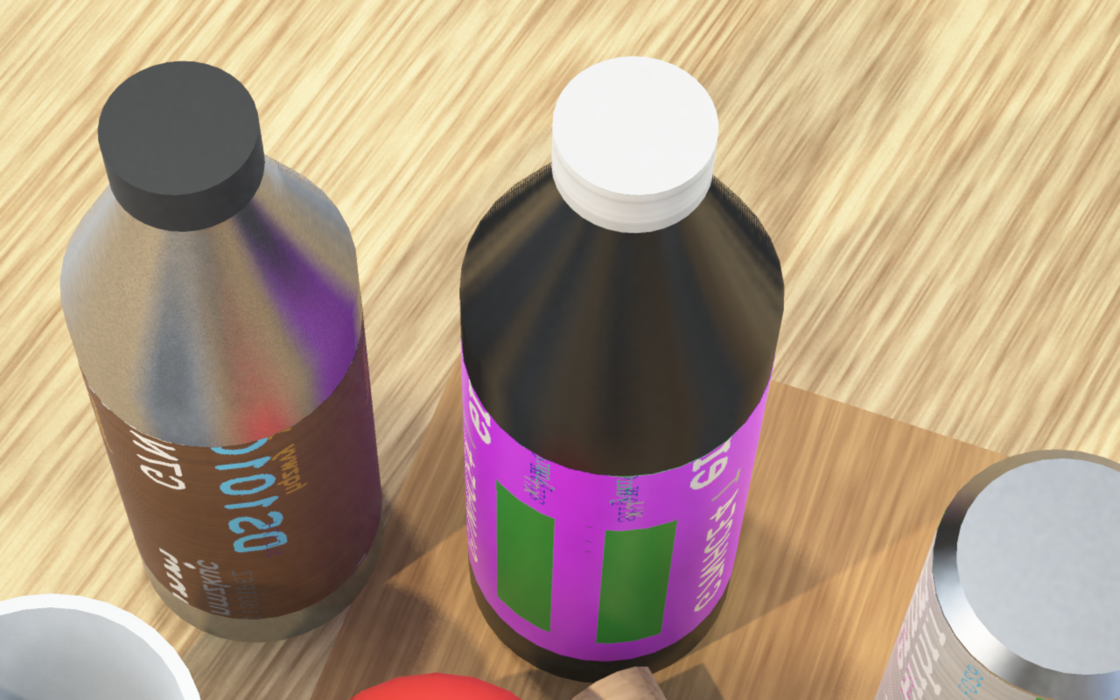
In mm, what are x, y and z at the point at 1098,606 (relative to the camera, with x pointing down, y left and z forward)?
(49, -102, 471)

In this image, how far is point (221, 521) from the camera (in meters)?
0.544

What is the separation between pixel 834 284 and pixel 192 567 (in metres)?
0.192

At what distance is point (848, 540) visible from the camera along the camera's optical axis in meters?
0.623

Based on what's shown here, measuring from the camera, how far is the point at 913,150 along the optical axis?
2.230ft

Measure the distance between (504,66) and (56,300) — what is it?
0.140 m

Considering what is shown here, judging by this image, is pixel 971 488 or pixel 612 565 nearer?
pixel 971 488

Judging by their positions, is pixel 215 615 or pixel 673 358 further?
pixel 215 615

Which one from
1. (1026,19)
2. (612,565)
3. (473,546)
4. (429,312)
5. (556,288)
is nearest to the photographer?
(556,288)

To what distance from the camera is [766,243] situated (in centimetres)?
50.0

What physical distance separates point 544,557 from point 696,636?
0.071 m

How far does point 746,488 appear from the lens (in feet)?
1.822

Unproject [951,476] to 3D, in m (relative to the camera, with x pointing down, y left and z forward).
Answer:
(0.032, -0.100, 0.632)

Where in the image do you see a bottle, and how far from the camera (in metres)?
(614, 380), 0.478 metres

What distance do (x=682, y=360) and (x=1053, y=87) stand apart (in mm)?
253

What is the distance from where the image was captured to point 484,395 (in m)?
0.503

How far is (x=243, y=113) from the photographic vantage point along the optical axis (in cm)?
46.5

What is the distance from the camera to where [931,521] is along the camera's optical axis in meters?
0.626
